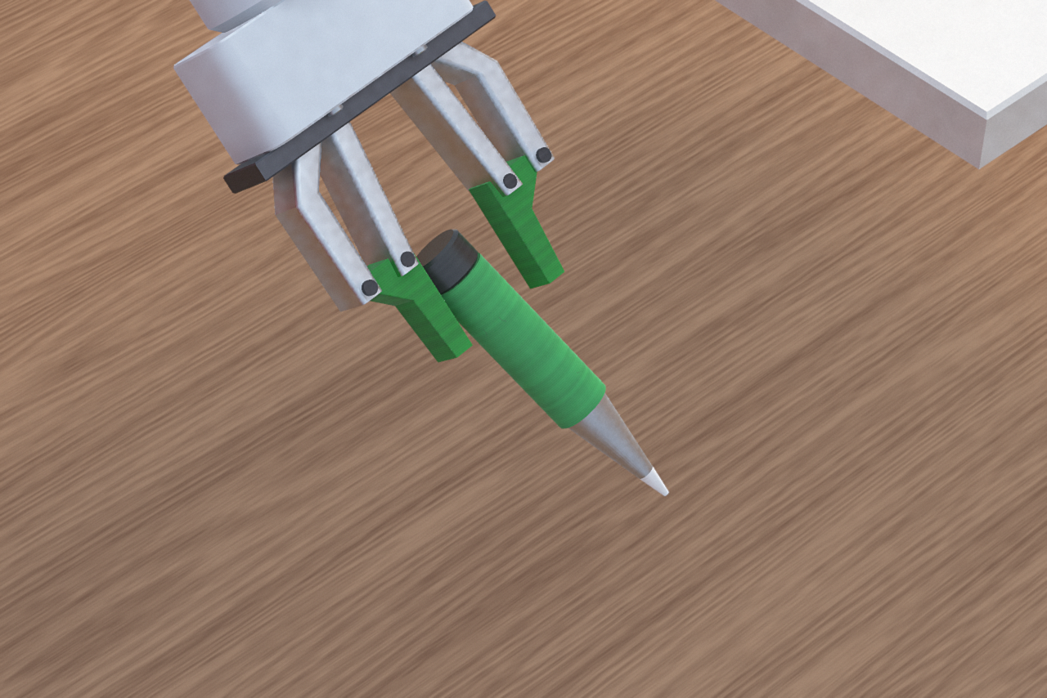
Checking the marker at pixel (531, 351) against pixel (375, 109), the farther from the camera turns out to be pixel (375, 109).
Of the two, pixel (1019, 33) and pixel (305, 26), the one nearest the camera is pixel (305, 26).
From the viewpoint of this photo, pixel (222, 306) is 7 ft away.
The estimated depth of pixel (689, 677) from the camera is 6 ft.
